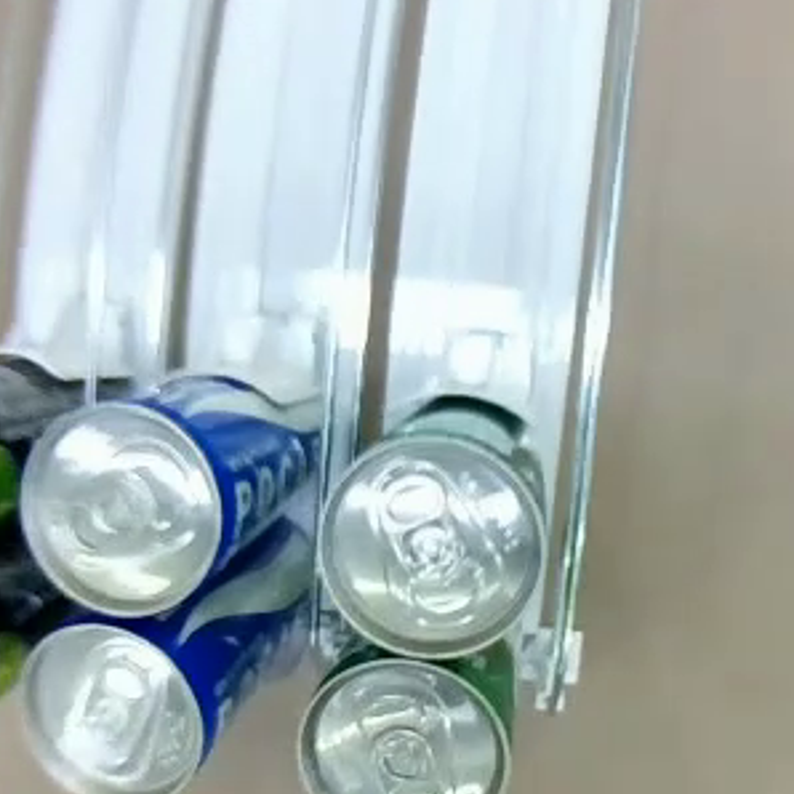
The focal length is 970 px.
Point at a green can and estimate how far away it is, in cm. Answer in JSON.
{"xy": [400, 736], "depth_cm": 22.2}
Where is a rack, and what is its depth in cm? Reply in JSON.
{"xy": [342, 97], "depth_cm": 32.1}
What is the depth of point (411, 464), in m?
0.210
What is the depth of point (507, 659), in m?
0.263
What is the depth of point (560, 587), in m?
0.359
